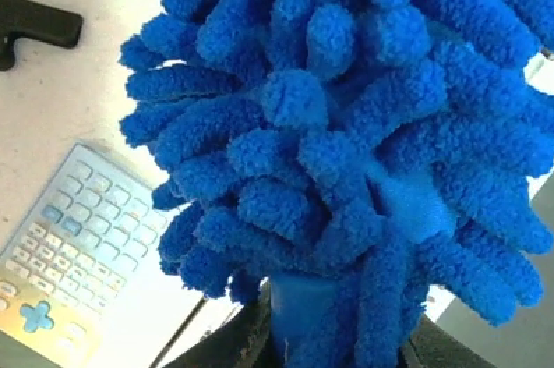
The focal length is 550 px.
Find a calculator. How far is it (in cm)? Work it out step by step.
Location: (32, 319)
Endpoints: (3, 249), (102, 314)
Size in pixels = √((102 − 3)² + (314 − 249)²) = 118 px
True size ≈ 6.9 cm
Depth = focal length × true size ÷ size in pixels = 550 × 6.9 ÷ 118 = 32.2 cm
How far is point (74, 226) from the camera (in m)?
0.326
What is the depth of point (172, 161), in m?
0.099
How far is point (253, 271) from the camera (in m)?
0.106
